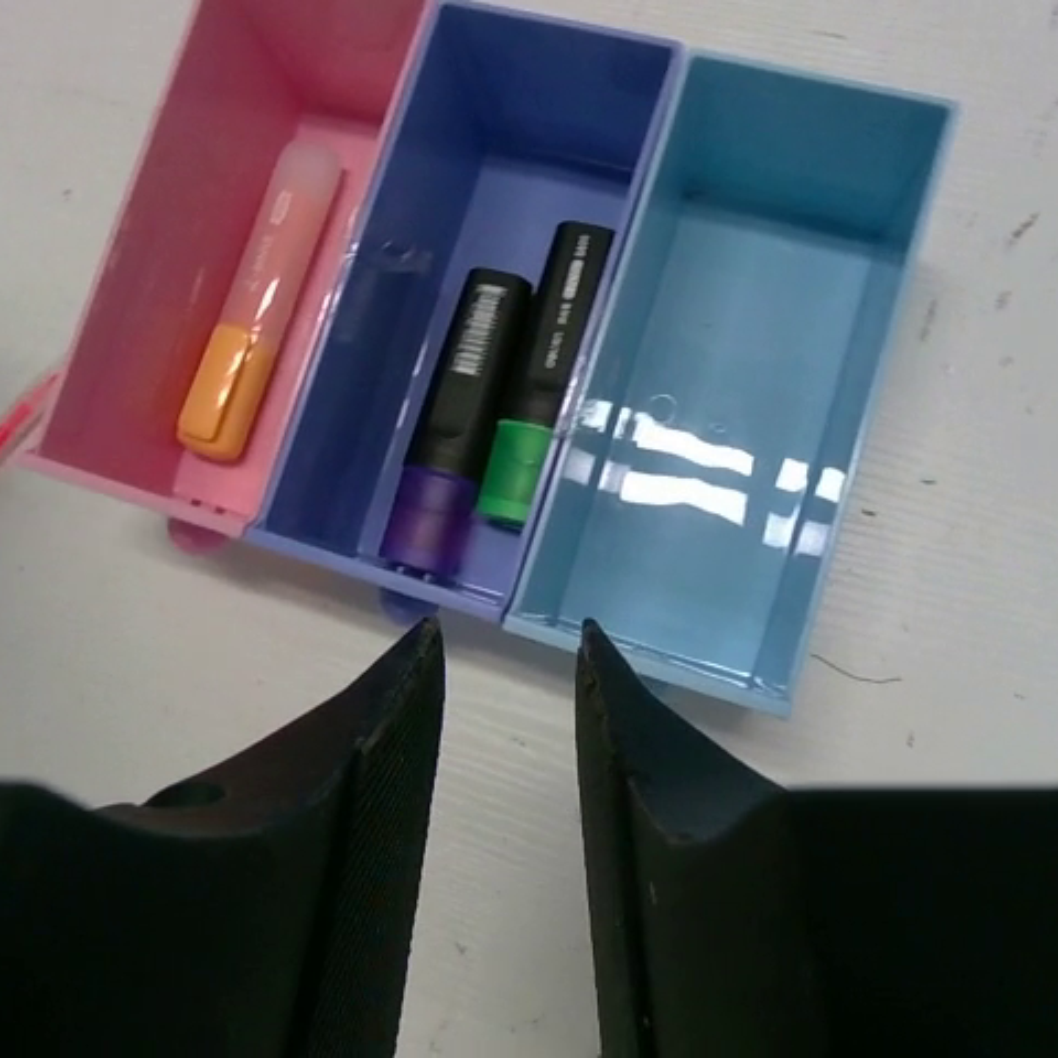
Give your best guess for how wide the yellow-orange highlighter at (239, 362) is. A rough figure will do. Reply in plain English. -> The yellow-orange highlighter at (239, 362) is approximately 0.02 m in width.
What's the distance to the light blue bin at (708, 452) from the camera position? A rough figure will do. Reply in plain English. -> The depth at the light blue bin at (708, 452) is 0.29 m.
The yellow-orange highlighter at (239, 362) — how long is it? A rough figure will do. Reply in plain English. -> From one end to the other, the yellow-orange highlighter at (239, 362) is roughly 0.12 m.
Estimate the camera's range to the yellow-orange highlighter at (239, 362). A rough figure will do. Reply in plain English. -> From where the picture was taken, the yellow-orange highlighter at (239, 362) is about 0.30 m away.
